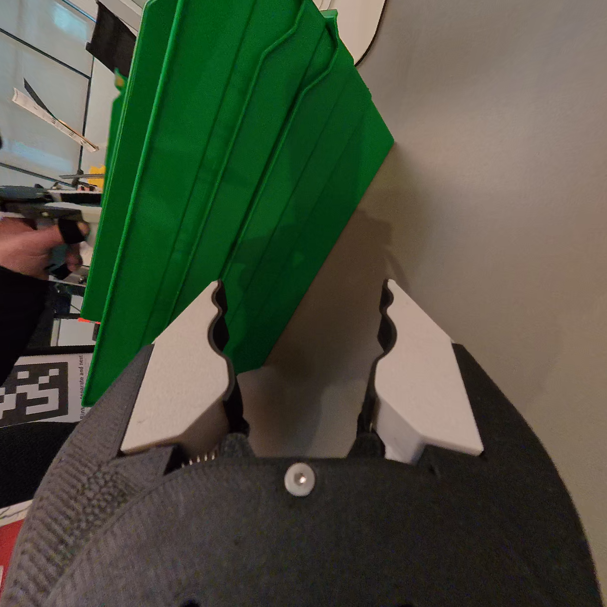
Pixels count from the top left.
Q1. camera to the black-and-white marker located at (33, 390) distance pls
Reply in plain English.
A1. The camera is separated from the black-and-white marker located at (33, 390) by 64.5 cm.

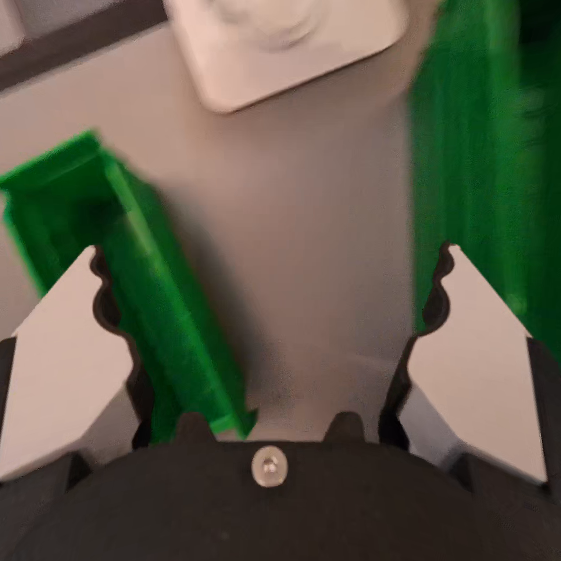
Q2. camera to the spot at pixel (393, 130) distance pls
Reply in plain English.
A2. The camera is separated from the spot at pixel (393, 130) by 31.2 cm.

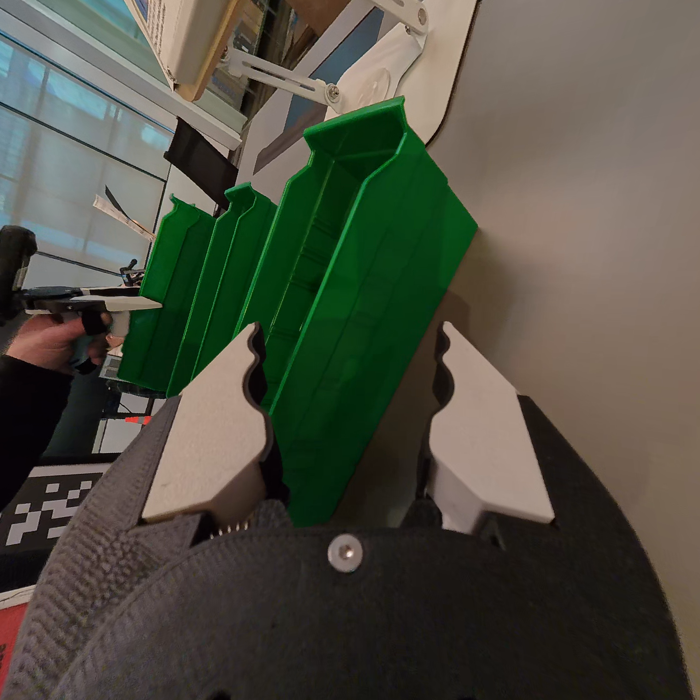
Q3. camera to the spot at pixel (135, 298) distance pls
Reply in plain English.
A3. The camera is separated from the spot at pixel (135, 298) by 41.3 cm.

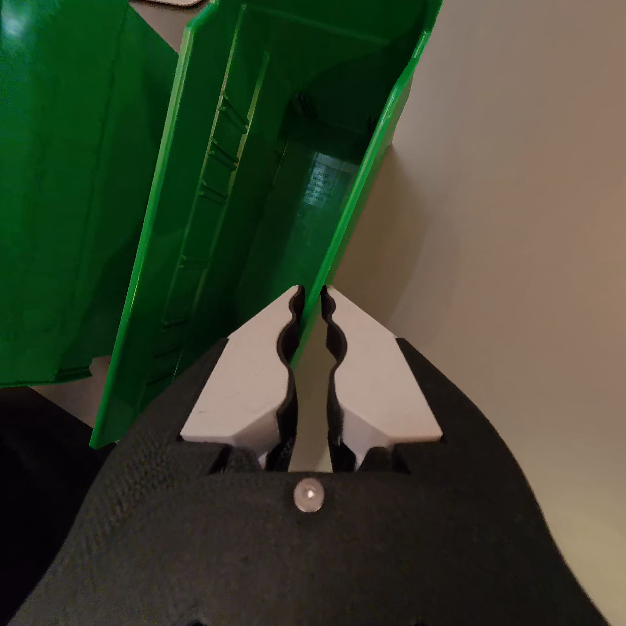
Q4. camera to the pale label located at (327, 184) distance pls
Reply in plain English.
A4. The camera is separated from the pale label located at (327, 184) by 21.0 cm.

